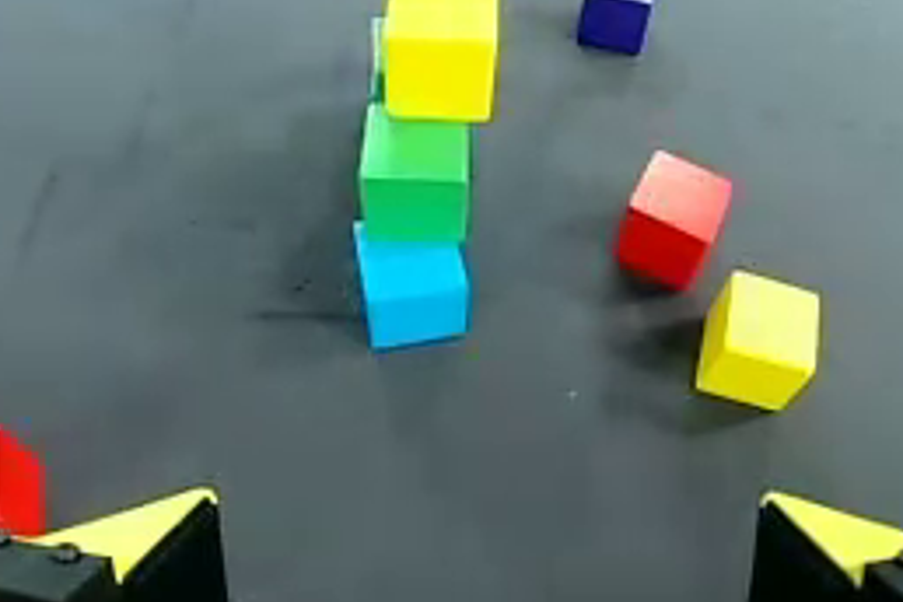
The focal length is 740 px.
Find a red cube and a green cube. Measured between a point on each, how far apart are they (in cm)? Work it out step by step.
Red cube: pixel (673, 218), depth ≈ 23.6 cm
Green cube: pixel (407, 159), depth ≈ 20.4 cm
Offset in the image plane ≈ 8.5 cm
Depth offset = 23.6 − 20.4 = 3.2 cm
Total distance = √(offset in the image plane² + depth offset²) = √(8.5² + 3.2²) = 9.1 cm
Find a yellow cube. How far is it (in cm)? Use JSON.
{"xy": [768, 327], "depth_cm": 21.3}
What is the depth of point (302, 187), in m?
0.271
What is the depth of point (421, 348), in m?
0.235
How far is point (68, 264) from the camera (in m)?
0.243
